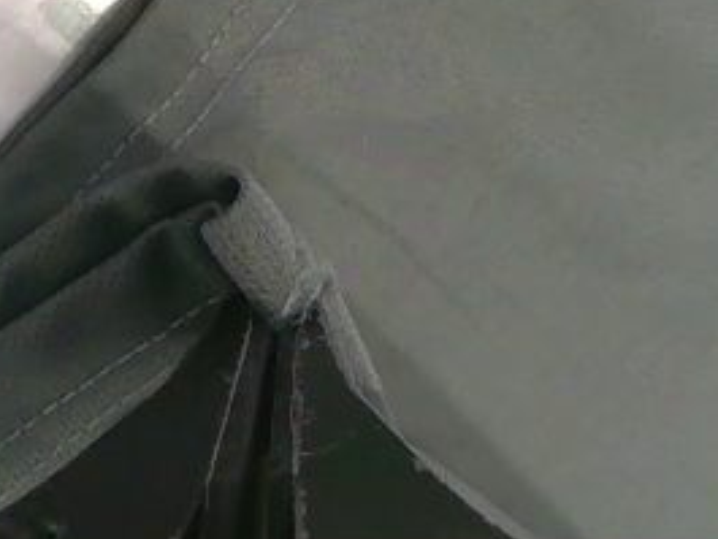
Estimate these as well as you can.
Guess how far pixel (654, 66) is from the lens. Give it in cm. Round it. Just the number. 21
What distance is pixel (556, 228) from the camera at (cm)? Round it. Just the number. 21
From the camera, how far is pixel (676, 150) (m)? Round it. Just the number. 0.22
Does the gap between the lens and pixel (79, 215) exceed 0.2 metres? no
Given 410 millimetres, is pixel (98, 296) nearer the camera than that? yes
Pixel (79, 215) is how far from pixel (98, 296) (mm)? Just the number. 13
